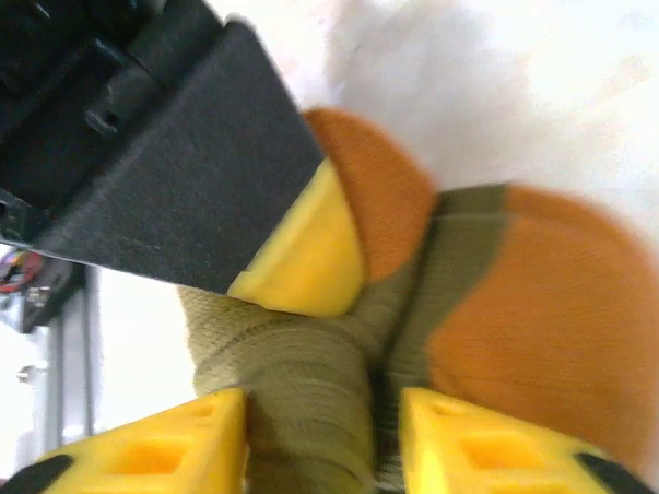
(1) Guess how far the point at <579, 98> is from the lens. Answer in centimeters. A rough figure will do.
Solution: ~11 cm.
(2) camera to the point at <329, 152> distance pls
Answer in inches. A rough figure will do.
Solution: ~4 in.
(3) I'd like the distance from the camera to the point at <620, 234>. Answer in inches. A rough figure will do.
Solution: ~4 in.
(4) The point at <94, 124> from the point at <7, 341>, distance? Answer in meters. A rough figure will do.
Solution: ~0.33 m.
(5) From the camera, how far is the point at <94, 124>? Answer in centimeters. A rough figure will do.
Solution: ~8 cm.
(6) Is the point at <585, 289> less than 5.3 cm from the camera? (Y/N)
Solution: N.
